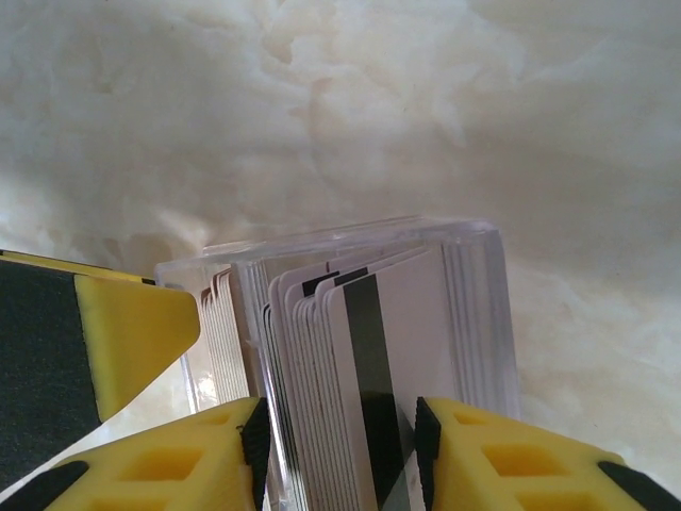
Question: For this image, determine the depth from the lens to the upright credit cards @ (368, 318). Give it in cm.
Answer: About 9.8 cm

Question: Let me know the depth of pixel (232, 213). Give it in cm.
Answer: About 16.9 cm

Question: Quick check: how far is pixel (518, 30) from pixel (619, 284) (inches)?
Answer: About 3.3 in

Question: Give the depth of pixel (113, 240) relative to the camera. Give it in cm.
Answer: About 19.2 cm

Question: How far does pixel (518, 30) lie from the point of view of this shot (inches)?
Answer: About 5.0 in

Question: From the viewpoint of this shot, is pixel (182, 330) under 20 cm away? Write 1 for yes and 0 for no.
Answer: 1

